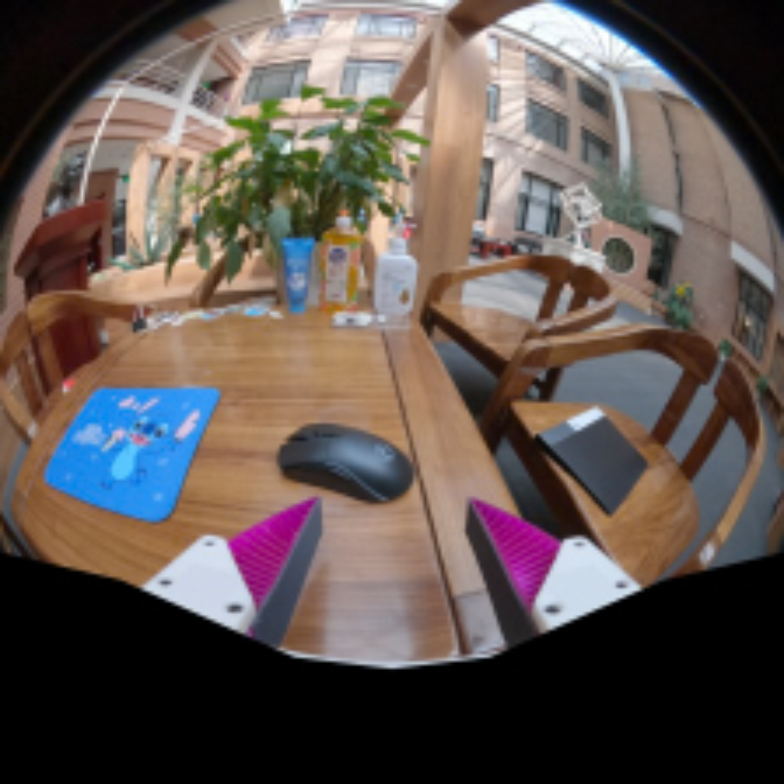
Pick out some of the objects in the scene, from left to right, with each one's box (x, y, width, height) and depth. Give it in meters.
1. black computer mouse: [276, 424, 137, 80]; 0.246 m
2. blue tube: [284, 238, 31, 74]; 0.556 m
3. yellow liquid bottle: [318, 214, 42, 98]; 0.545 m
4. white pump bottle: [374, 217, 46, 105]; 0.587 m
5. wooden chair: [420, 256, 196, 143]; 1.049 m
6. black notebook: [539, 406, 109, 108]; 0.564 m
7. white cube sculpture: [542, 182, 64, 91]; 4.277 m

